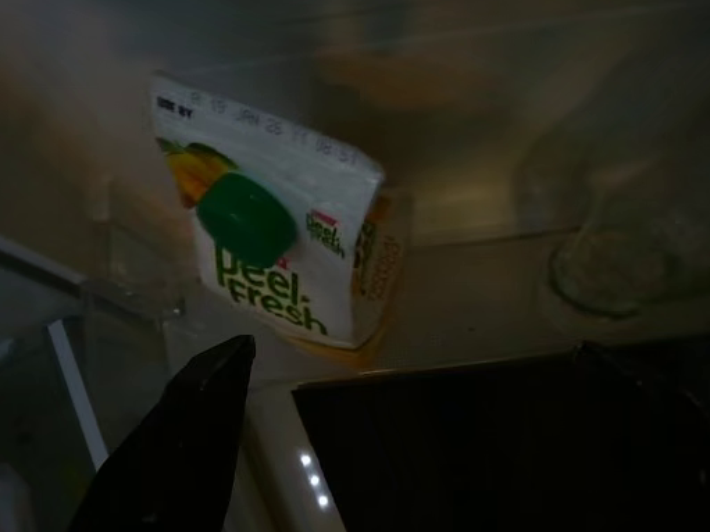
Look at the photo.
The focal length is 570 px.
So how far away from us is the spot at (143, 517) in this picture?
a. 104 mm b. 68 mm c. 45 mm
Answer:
b
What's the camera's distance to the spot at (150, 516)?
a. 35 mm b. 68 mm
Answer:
b
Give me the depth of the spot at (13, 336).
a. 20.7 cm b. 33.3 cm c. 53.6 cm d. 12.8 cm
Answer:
b
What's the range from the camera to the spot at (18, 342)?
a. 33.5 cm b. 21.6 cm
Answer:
a
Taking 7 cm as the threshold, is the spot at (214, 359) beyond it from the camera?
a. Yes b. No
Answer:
a
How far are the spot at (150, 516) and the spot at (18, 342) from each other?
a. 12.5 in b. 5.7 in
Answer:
a
